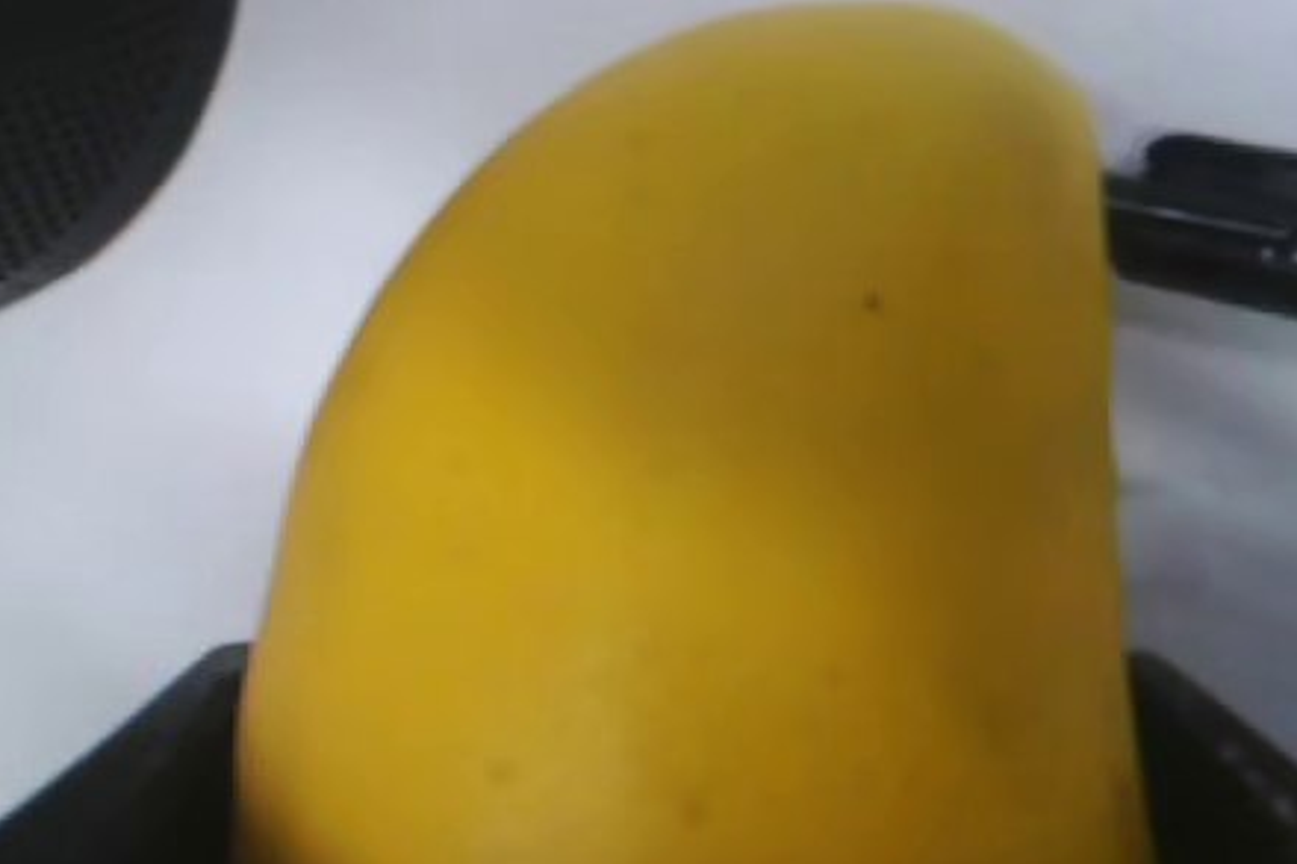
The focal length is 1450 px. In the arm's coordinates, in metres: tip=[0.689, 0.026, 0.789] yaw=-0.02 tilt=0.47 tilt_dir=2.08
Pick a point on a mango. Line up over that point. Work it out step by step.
Mango: at (708, 570)
Going straight down, the gripper lands at: (681, 798)
Gap right in the image: about 0.011 m
Gap up in the image: about 0.023 m
Image right, in the arm's axes = (cos(yaw), sin(yaw)) = (cos(-0.02), sin(-0.02)) = (1.000, -0.020)
Image up, in the arm's axes = (-sin(yaw), cos(yaw)) = (0.020, 1.000)
Move = gap right * image right + gap up * image up = 0.011 * (1.000, -0.020) + 0.023 * (0.020, 1.000) = (0.011, 0.023) m
New position = tip + move = (0.689, 0.026) + (0.011, 0.023) = (0.700, 0.049) m
Length of the move = sqrt(0.011^2 + 0.023^2) = 0.025 m
Lined up before moving (within 0.02 m)? 0.025 >= 0.02, so no
